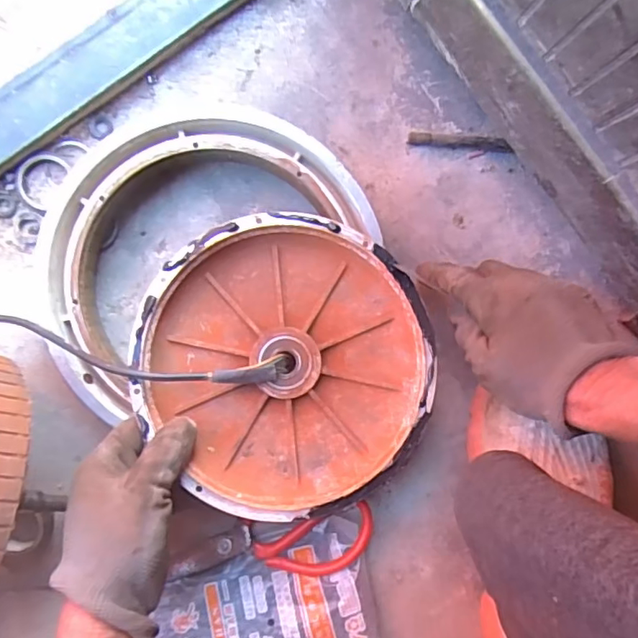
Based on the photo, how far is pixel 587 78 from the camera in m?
0.335

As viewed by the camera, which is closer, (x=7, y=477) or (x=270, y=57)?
(x=7, y=477)

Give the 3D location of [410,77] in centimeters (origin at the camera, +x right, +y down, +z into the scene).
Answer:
(7.7, -20.4, 45.7)

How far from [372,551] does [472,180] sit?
1.090 feet

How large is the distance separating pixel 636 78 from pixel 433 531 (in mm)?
374

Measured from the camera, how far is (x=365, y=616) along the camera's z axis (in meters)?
0.449

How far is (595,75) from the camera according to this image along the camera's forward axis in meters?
0.328

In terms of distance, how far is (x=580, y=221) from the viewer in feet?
1.411

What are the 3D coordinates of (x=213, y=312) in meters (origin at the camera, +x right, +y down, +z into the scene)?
(-0.080, -0.005, 0.410)

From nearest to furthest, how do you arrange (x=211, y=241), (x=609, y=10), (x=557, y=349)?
(x=609, y=10) < (x=557, y=349) < (x=211, y=241)

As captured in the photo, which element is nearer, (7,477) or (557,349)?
(7,477)

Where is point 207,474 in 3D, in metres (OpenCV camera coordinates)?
(-0.081, 0.113, 0.393)

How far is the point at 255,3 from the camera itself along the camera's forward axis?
44.0cm

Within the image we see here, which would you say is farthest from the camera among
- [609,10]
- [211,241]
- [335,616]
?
[335,616]

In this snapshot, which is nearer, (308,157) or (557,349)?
(557,349)

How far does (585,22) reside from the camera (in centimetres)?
30.8

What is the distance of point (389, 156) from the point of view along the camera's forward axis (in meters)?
0.460

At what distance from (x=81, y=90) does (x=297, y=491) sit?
0.346 metres

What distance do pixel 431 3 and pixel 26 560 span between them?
538 millimetres

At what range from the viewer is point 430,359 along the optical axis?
39.8 centimetres

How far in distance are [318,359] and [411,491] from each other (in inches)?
6.39

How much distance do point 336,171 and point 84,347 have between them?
236 millimetres

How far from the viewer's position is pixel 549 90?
0.361 metres
